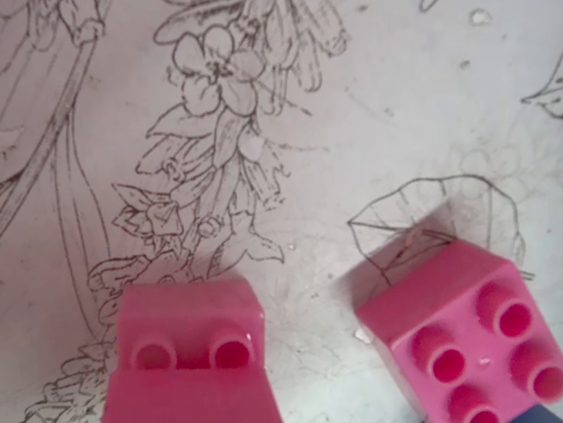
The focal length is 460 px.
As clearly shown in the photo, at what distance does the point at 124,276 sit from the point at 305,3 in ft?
0.24

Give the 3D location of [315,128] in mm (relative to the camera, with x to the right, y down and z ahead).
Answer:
(7, -18, 115)

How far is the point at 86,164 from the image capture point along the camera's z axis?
0.10 m

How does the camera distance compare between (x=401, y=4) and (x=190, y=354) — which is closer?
(x=190, y=354)

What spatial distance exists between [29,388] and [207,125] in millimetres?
77

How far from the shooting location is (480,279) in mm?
110

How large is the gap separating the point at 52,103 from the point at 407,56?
84 millimetres

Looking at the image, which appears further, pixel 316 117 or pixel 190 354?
pixel 316 117

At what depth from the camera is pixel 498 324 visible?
10.6cm

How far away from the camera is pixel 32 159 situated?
0.10m

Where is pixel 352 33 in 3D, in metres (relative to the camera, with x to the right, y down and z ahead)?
(0.015, -0.039, 0.113)

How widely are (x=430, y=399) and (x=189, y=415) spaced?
0.06 m

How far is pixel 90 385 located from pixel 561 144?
0.13m

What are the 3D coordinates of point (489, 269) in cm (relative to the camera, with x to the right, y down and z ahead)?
(4.4, 1.2, 11.1)

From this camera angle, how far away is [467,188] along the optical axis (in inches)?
4.98

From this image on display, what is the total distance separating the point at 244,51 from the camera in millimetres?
108

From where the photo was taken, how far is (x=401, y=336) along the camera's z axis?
10.7cm

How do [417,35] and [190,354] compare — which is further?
[417,35]

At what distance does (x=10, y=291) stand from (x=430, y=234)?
106mm

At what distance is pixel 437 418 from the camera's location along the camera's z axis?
4.39 inches

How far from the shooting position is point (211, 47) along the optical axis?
10.6 cm
